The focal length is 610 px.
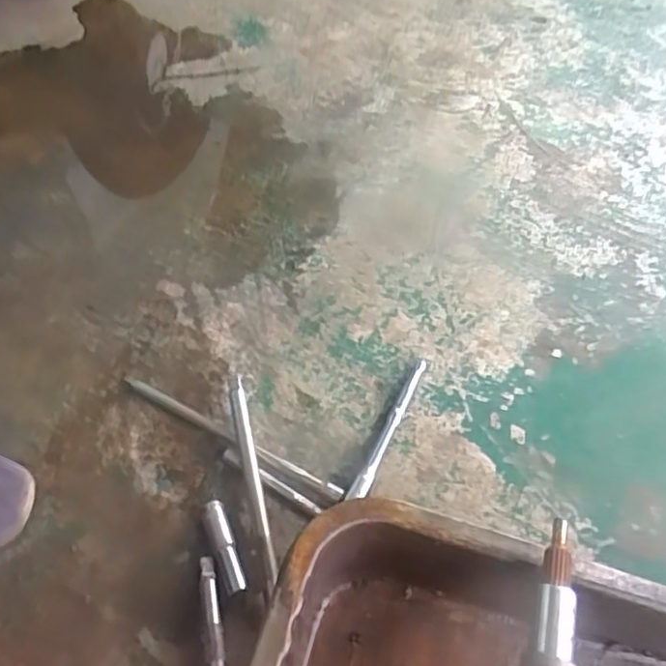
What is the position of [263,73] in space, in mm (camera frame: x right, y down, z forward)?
(-116, -431, 1017)

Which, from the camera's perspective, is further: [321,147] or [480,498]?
[321,147]

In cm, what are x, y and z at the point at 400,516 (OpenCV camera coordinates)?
(5.0, 13.6, 45.5)

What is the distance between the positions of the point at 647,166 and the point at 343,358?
60.3 cm

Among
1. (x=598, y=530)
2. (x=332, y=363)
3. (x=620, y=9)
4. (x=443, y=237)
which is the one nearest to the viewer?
(x=598, y=530)

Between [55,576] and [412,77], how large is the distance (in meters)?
0.909

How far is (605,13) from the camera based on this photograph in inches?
50.16

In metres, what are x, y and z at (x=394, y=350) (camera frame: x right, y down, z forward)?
(0.069, 0.019, 0.679)

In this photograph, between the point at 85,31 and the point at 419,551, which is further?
the point at 85,31

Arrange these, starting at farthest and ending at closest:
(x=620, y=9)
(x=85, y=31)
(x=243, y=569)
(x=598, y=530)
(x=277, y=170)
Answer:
(x=620, y=9) → (x=85, y=31) → (x=277, y=170) → (x=598, y=530) → (x=243, y=569)

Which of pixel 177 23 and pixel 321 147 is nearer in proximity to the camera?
pixel 321 147

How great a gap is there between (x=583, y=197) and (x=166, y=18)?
2.584ft

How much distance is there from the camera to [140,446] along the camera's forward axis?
585 millimetres

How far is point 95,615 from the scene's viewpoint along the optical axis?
1.604ft

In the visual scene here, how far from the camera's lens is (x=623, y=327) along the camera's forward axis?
727 millimetres

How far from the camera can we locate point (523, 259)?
78.5 cm

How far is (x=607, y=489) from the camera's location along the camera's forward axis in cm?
59.3

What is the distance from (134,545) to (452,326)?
405mm

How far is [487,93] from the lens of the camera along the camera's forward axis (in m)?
1.027

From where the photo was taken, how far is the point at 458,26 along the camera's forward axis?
1152 millimetres

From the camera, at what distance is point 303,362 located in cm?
65.9

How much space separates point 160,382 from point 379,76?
693 millimetres

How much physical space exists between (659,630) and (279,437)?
0.358 metres
